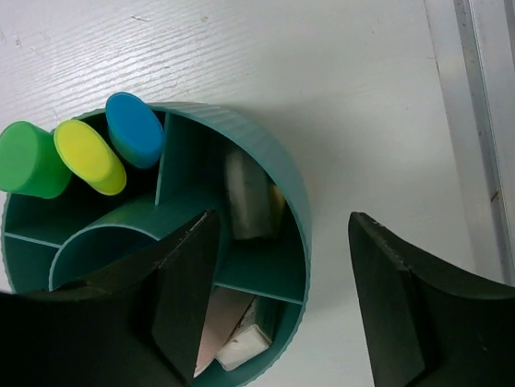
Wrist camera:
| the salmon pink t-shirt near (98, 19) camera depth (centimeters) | not in view |
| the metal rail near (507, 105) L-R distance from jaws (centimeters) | right by 15.2 |
